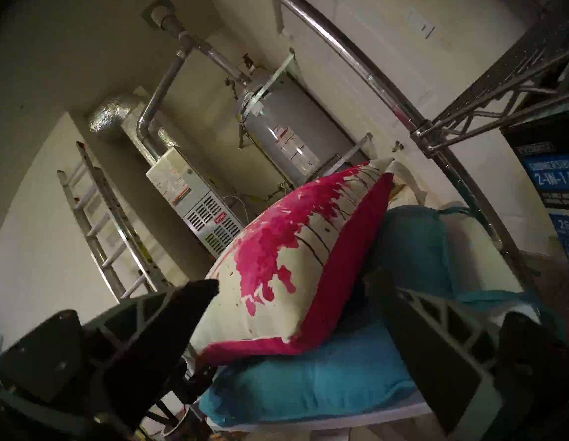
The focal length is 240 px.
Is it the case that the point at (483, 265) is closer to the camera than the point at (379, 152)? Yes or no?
yes

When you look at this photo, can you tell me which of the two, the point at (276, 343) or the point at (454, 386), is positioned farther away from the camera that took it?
the point at (276, 343)

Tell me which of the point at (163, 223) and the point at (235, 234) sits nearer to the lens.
the point at (235, 234)

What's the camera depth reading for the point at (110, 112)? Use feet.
roughly 7.0 ft

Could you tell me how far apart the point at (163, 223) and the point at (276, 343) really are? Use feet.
roughly 7.5 ft

